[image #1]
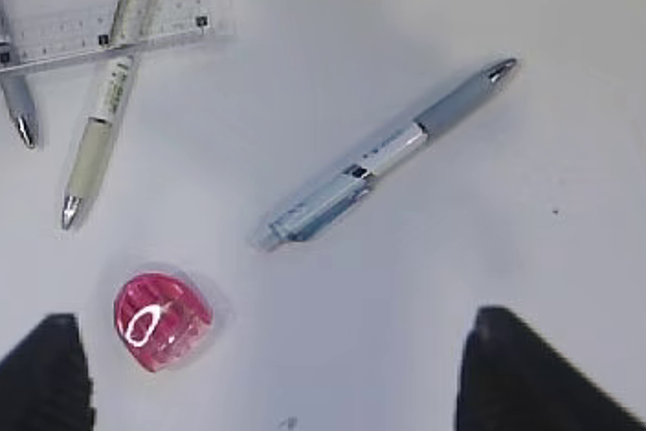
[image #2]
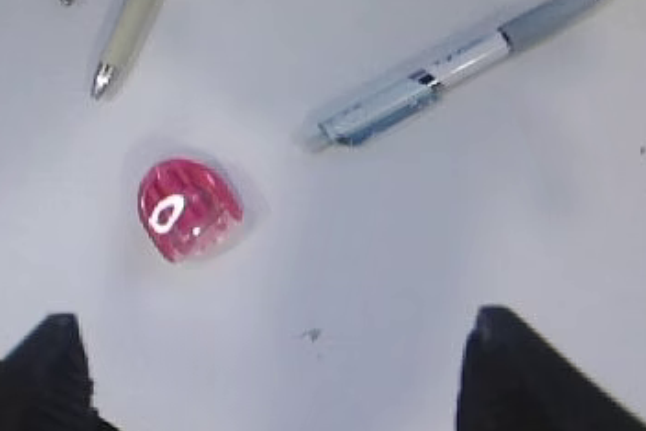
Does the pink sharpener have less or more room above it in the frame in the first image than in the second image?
more
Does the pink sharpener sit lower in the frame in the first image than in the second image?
yes
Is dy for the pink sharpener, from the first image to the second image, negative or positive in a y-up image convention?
positive
